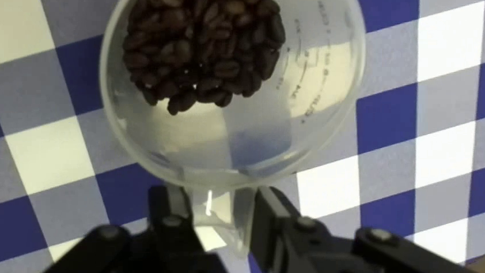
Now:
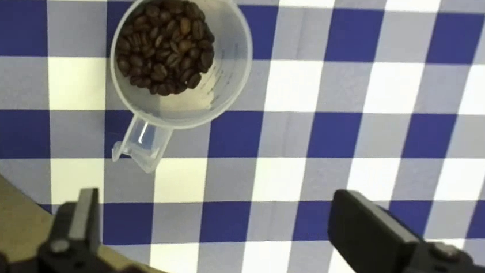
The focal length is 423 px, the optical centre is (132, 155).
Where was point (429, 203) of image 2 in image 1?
[408, 194]
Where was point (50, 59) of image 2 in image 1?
out of view
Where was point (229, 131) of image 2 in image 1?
[127, 191]
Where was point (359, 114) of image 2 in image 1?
[286, 122]
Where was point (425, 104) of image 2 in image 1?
[371, 85]
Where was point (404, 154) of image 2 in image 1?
[359, 151]
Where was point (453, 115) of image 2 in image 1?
[411, 87]
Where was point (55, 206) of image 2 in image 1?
out of view
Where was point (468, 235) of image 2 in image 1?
[467, 214]
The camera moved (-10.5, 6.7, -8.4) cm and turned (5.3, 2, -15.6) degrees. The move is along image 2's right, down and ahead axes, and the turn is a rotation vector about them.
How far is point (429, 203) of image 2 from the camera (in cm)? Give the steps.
In image 1: (408, 194)
Lens distortion: small
Without the rotation = (408, 194) rotated by (-5.3, -2, 15.6) degrees = (367, 303)
Shift in y = 303 − 203 = 100 px
Pixels from centre = 303 − 155 = 148 px
Depth = (focal length × move down − pixels from centre × move ahead) / shift = (423 × 6.7 − 148 × (-8.4)) / 100 = (2834.1 − (-1243.2)) / 100 = 4077.3 / 100 = 40.8 cm
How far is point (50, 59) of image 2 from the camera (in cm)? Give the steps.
In image 1: out of view, so can't triangulate
Depth by eye ≈ 32.4 cm
